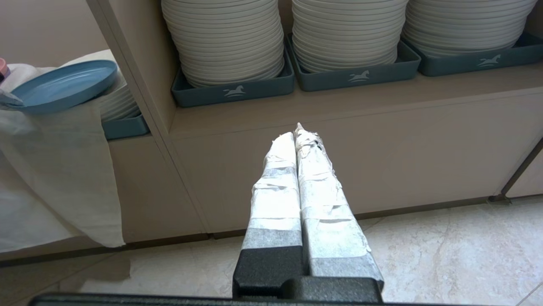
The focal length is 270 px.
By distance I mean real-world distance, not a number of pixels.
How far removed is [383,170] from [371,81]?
0.213 metres

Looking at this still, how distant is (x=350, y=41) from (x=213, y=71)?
10.82 inches

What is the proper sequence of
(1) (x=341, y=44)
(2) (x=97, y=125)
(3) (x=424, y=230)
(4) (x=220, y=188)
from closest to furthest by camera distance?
(2) (x=97, y=125), (1) (x=341, y=44), (4) (x=220, y=188), (3) (x=424, y=230)

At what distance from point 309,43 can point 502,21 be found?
0.378 m

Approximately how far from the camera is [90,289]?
72.5 cm

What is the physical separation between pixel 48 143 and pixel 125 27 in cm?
28.2

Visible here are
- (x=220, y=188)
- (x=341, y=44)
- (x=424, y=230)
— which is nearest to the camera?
(x=341, y=44)

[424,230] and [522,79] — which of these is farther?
[424,230]

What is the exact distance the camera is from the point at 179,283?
2.322 feet

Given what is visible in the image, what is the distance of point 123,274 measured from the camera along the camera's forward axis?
737 mm

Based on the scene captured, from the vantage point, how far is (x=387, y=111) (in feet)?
1.730

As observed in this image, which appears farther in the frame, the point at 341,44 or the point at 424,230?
the point at 424,230

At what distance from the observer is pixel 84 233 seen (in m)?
0.625

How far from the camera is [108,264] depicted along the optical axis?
2.495 feet

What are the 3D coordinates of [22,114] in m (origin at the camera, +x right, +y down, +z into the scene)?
(-0.461, -0.071, 0.496)

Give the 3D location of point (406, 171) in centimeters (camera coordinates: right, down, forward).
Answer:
(32.3, 4.3, 65.5)

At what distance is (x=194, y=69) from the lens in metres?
0.551

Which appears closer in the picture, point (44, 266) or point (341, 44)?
point (341, 44)

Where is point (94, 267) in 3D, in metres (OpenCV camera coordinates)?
(-0.503, 0.320, 0.760)

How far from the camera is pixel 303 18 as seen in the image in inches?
21.43

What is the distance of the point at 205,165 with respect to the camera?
579 millimetres

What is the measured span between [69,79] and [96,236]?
1.153ft

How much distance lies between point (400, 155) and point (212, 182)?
428mm
